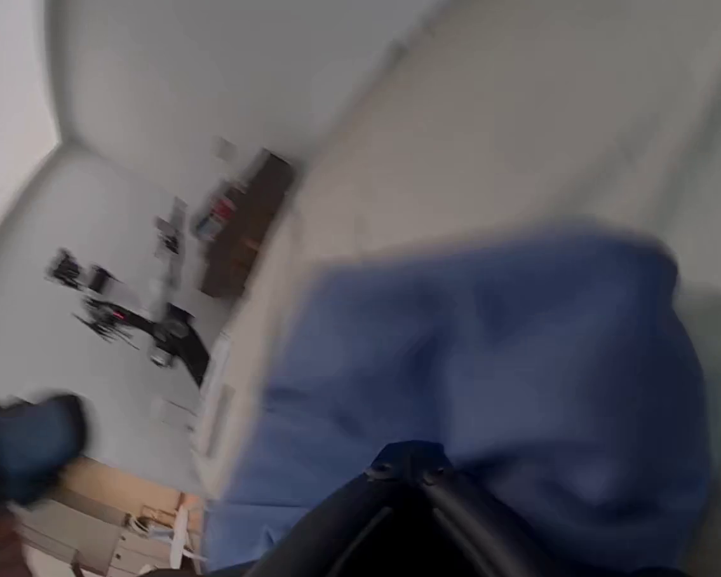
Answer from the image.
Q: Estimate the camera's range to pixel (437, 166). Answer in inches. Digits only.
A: 11.3
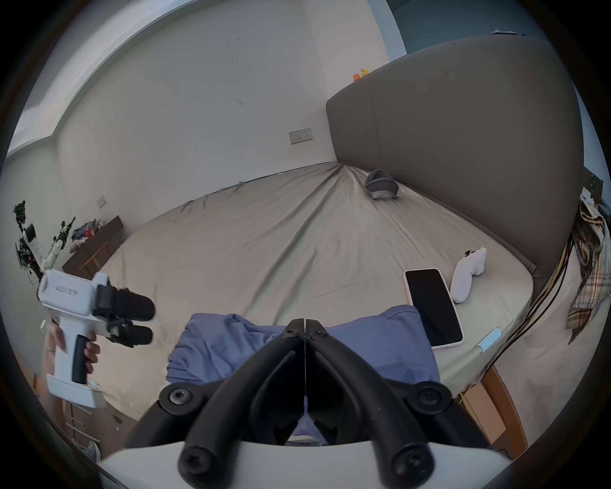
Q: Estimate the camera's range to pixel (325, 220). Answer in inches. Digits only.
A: 20.8
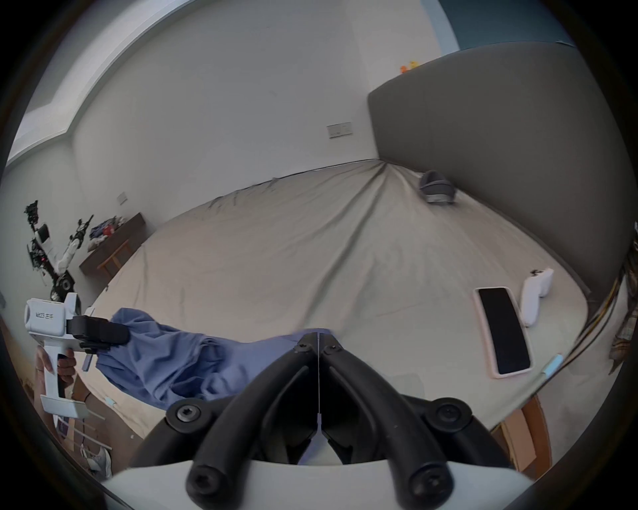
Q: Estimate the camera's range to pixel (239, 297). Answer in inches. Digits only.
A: 14.7
